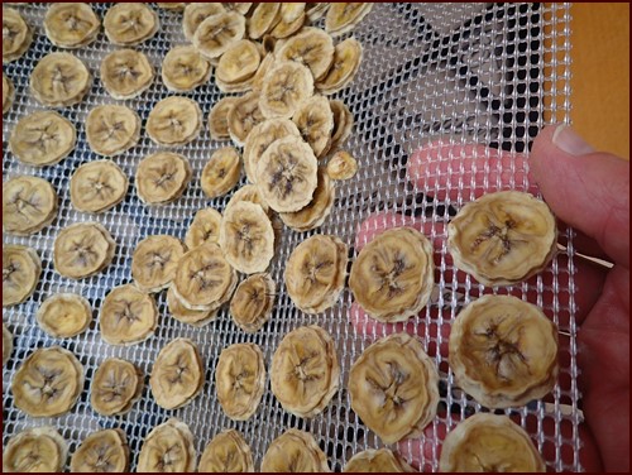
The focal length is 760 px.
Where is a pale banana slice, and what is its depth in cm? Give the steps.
Pixel: (395, 388)
Endpoints: (393, 334), (397, 441)
Apparent size = √((397 - 393)² + (441 - 334)²) = 107 px
Real size ≈ 2.7 cm
Distance from the camera = focal length · real size / apparent size = 760 · 2.7 / 107 = 19.2 cm
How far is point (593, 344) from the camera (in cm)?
19.1
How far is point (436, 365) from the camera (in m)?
0.190
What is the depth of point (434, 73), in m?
0.228
